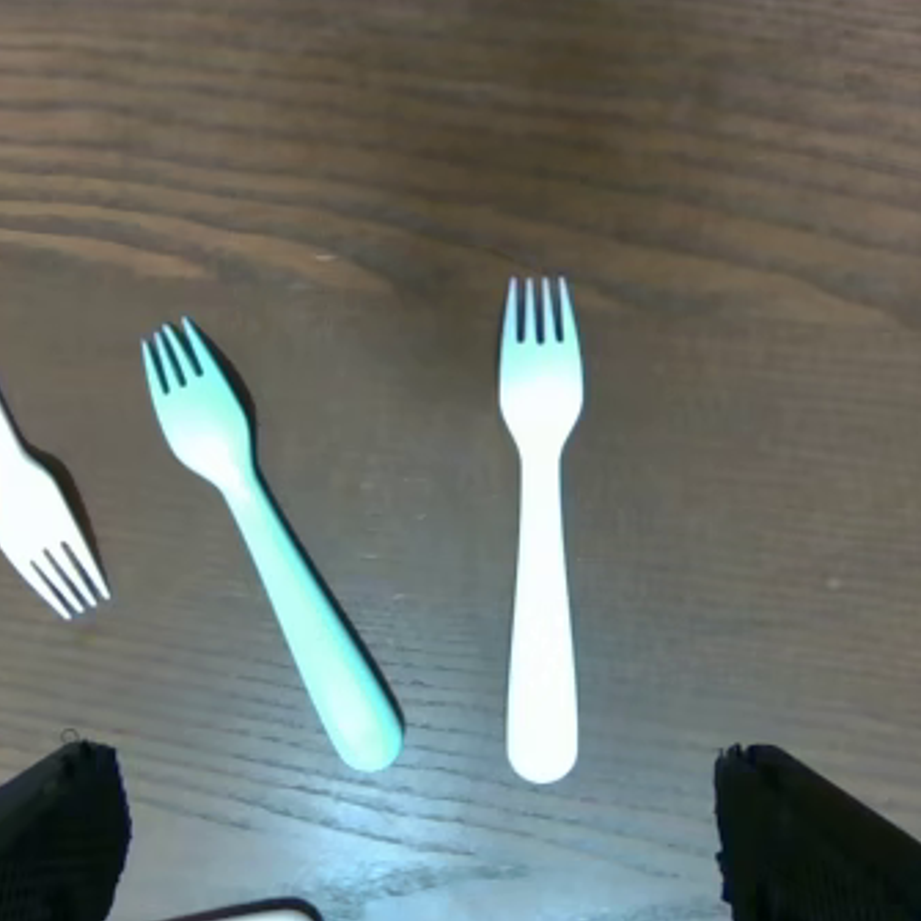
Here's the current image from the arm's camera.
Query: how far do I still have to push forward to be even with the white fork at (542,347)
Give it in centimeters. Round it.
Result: 20 centimeters
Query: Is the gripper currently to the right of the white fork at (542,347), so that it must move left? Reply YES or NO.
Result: NO
